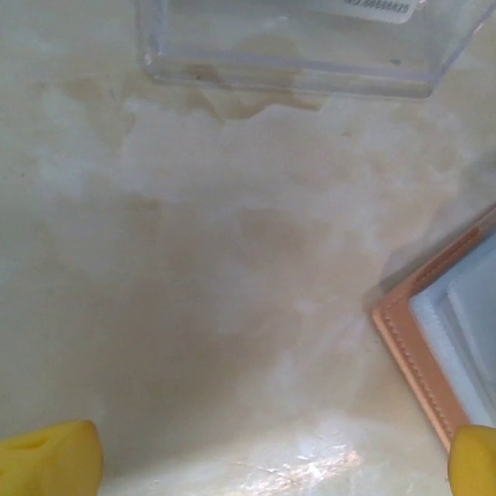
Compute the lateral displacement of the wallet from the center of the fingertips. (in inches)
right 2.9
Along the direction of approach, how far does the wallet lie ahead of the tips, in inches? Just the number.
2.7
